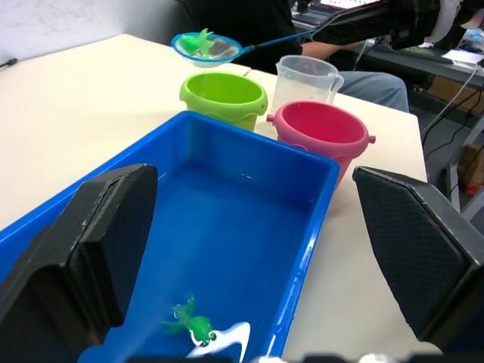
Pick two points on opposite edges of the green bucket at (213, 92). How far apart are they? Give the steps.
Real size ~ 11.7 cm
Edges: (184, 82), (266, 110)
Apparent size = sqrt((266 - 184)**2 + (110 - 82)**2) = 87 px
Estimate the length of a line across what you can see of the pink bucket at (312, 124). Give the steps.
Real size ~ 11.1 cm
Edges: (285, 104), (356, 157)
Apparent size = sqrt((356 - 285)**2 + (157 - 104)**2) = 89 px
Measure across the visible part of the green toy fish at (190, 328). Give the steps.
Real size ~ 3.8 cm
Edges: (175, 306), (202, 346)
Apparent size = sqrt((202 - 175)**2 + (346 - 306)**2) = 48 px
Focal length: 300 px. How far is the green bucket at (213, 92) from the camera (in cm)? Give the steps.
Depth = focal length * real size / apparent size = 300 * 11.7 / 87 = 40.3 cm
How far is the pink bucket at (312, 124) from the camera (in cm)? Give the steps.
Depth = focal length * real size / apparent size = 300 * 11.1 / 89 = 37.4 cm
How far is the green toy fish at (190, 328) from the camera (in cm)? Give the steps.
Depth = focal length * real size / apparent size = 300 * 3.8 / 48 = 23.8 cm
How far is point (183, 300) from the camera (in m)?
0.24
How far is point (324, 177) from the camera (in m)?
0.32
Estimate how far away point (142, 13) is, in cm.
84.2
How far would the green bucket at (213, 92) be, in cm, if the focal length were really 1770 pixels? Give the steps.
Depth = focal length * real size / apparent size = 1770 * 11.7 / 87 = 238.0 cm
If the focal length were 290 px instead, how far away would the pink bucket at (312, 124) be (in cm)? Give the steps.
Depth = focal length * real size / apparent size = 290 * 11.1 / 89 = 36.2 cm
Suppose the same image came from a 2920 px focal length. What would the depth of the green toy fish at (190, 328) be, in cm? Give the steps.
Depth = focal length * real size / apparent size = 2920 * 3.8 / 48 = 231.2 cm
